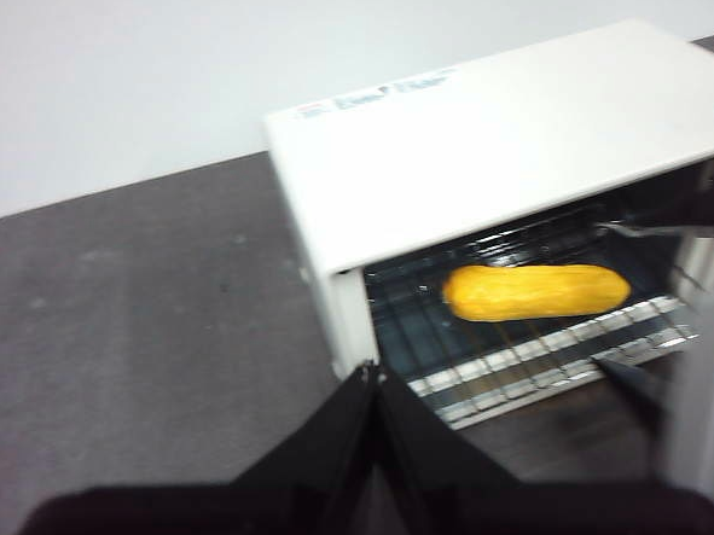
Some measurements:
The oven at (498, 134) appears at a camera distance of 37.7 cm.
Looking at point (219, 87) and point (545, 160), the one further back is point (219, 87).
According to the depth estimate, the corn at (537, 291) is 38.7 cm from the camera.
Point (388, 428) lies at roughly 9.9 cm from the camera.
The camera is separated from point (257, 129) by 78.8 cm.
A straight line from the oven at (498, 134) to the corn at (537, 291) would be 11.4 cm long.
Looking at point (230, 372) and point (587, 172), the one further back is point (230, 372).
